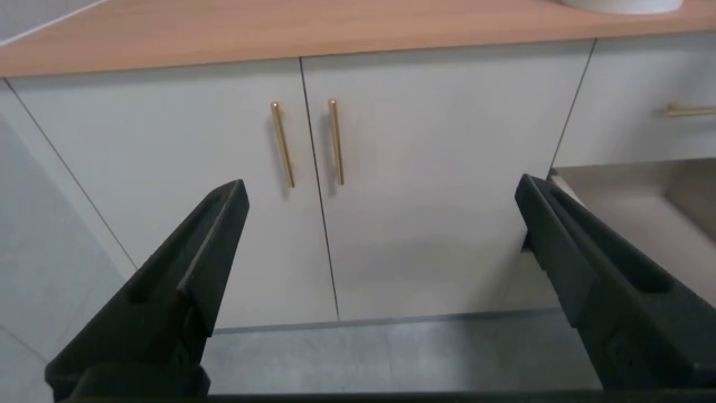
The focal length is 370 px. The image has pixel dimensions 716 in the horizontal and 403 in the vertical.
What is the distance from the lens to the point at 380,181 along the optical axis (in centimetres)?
61.2

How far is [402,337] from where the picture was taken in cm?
96.3

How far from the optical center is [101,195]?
23.18 inches

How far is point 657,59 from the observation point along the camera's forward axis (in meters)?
0.501

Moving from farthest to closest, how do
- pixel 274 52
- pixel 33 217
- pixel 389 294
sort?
1. pixel 389 294
2. pixel 33 217
3. pixel 274 52

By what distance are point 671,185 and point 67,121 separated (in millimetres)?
1122

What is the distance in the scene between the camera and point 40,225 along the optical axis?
0.539 metres

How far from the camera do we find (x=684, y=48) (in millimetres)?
492

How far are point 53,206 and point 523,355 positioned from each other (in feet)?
3.390

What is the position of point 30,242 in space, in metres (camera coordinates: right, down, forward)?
(-0.471, 0.054, 0.522)

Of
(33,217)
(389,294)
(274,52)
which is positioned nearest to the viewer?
(274,52)

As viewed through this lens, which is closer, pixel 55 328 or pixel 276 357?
pixel 55 328

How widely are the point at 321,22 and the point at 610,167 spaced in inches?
25.38

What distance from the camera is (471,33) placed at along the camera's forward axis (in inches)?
17.69

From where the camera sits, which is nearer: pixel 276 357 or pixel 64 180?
pixel 64 180

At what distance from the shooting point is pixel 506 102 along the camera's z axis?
20.83 inches

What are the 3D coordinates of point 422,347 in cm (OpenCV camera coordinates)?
(17.1, 37.0, 94.2)

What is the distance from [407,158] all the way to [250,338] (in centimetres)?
68.2

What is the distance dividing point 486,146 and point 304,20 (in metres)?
0.330

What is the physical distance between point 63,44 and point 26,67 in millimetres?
57

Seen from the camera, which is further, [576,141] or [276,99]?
[576,141]

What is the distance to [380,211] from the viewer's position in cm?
65.6

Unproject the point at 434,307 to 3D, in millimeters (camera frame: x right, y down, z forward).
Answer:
(189, 247, 880)
